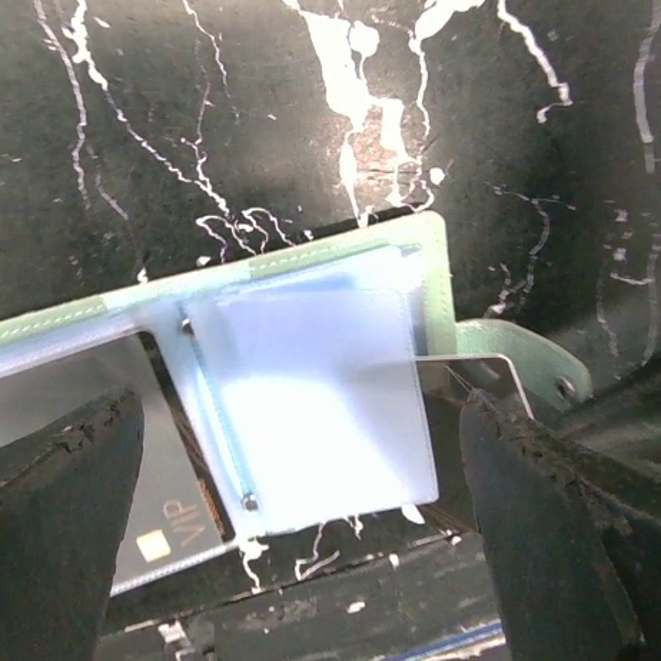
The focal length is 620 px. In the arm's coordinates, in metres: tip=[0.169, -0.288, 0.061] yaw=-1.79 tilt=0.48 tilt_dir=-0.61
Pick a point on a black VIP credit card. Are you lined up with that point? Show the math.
Black VIP credit card: pixel (179, 528)
Where the gripper would land: (276, 333)
Offset right in the image ≈ -0.034 m
Offset up in the image ≈ -0.067 m
Image right, in the arm's axes = (cos(yaw), sin(yaw)) = (cos(-1.79), sin(-1.79)) = (-0.217, -0.976)
Image up, in the arm's axes = (-sin(yaw), cos(yaw)) = (0.976, -0.217)
Move = offset right × image right + offset up × image up = -0.034 × (-0.217, -0.976) + (-0.067) × (0.976, -0.217) = (-0.058, 0.048) m
New position = tip + move = (0.169, -0.288) + (-0.058, 0.048) = (0.111, -0.240) m
Distance to move = √((-0.058)² + 0.048²) = 0.075 m
Lined up (within 0.02 m)? 0.075 ≥ 0.02, so no
